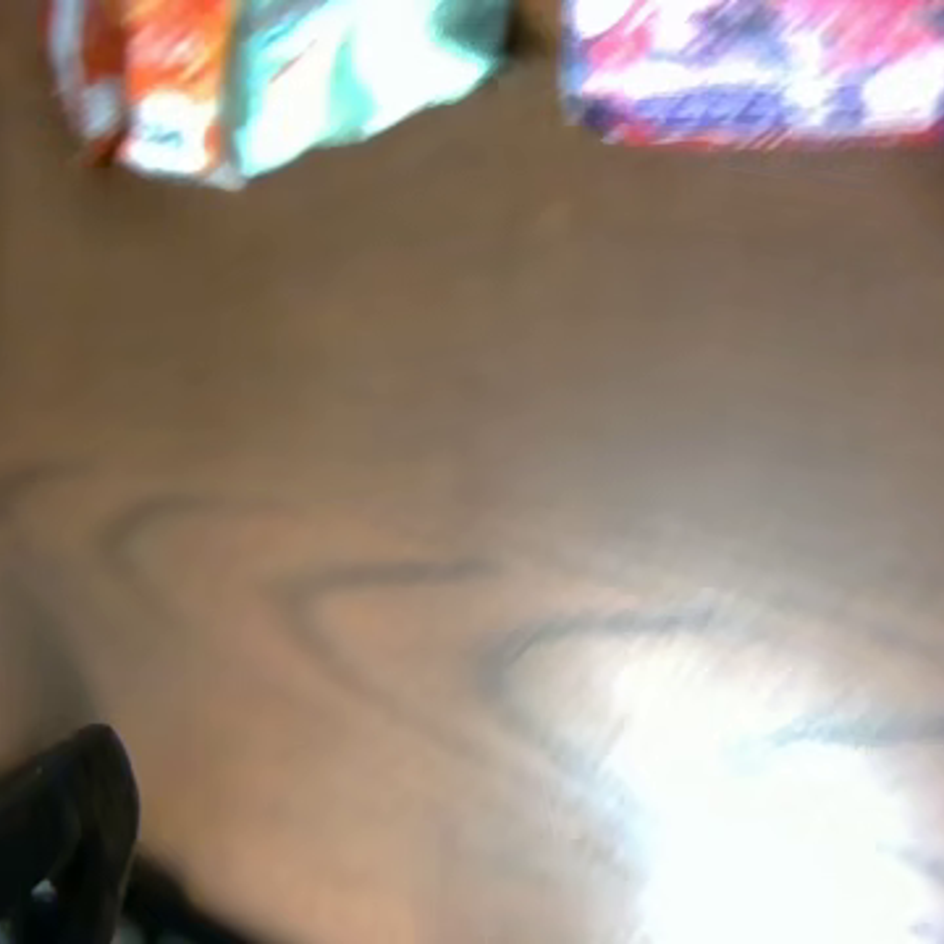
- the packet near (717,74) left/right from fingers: 4 centimetres right.
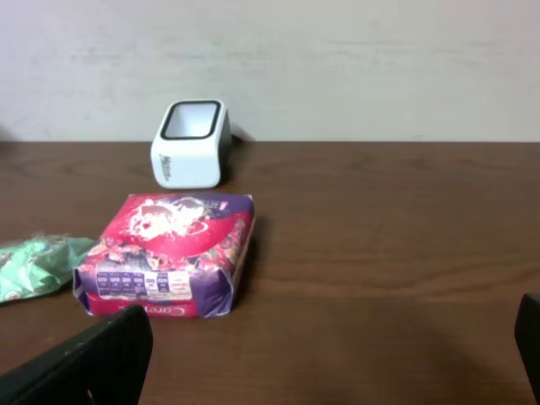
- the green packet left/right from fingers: 26 centimetres left.
